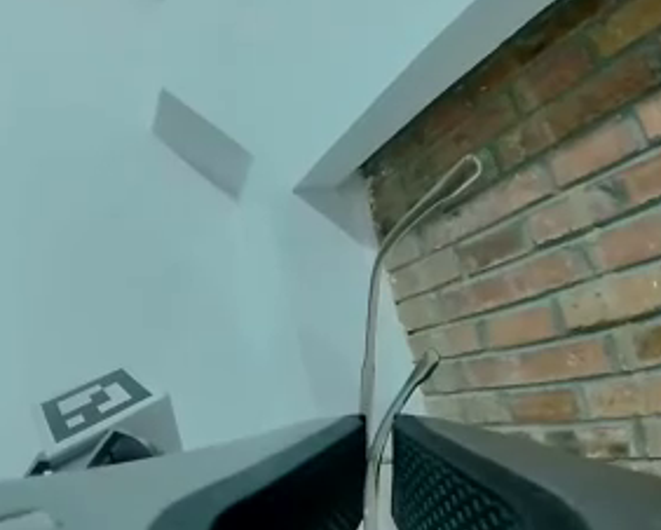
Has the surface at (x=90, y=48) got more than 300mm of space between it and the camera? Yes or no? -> yes
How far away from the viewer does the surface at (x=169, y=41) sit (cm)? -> 69cm
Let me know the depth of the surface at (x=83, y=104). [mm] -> 591mm
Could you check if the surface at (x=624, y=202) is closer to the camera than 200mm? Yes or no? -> no
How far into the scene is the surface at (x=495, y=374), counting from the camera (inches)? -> 19in
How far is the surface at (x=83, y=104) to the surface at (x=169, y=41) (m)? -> 0.24m
